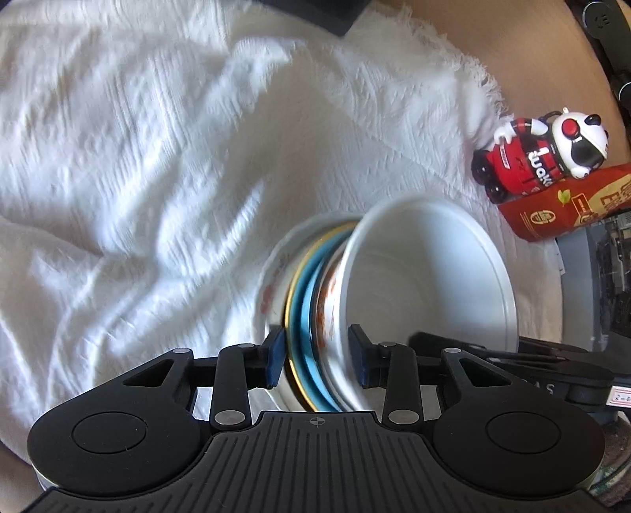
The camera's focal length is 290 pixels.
What is the Euclidean distance between the white bowl at pixel (x=426, y=284) and the red box at pixel (x=564, y=209)? Tell me briefly.
=> 0.379 m
How do the white cloth at pixel (x=158, y=158) and the red car at pixel (x=540, y=158) compare, which is closer to the camera? Answer in a sentence.
=> That's the white cloth.
which is deeper the red box at pixel (x=564, y=209) or the white bowl at pixel (x=426, y=284)
Tell me briefly.
=> The red box, I'd say.
From the red car at pixel (x=540, y=158), how far is the white cloth at pixel (x=158, y=158)? Tell me briefly.
=> Just about 0.459 m.
